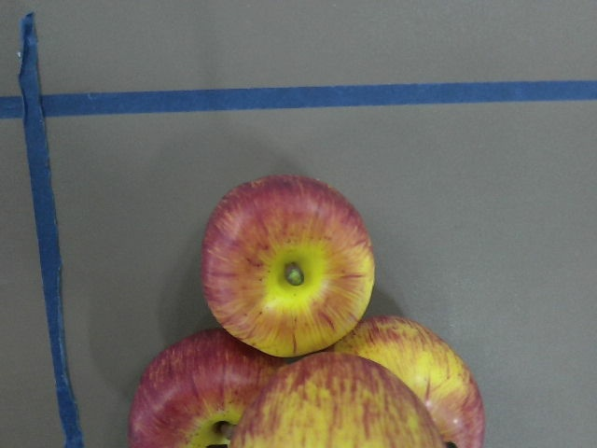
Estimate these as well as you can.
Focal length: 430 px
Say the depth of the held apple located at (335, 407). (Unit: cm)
Approx. 12.1 centimetres.

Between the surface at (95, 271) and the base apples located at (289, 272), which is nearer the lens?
The base apples located at (289, 272).

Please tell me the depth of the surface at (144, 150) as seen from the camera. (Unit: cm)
Approx. 20.0 centimetres.

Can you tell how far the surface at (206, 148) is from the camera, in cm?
Approx. 20.3 centimetres.

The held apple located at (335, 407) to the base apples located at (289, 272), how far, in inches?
Approx. 2.0 inches.

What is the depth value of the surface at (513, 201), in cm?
Approx. 22.0 centimetres.

